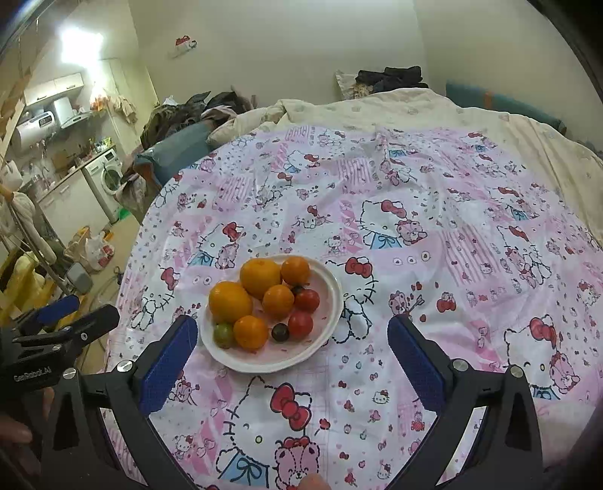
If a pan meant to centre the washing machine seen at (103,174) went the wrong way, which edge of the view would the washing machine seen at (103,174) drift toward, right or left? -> left
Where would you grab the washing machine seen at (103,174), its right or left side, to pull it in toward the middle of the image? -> right
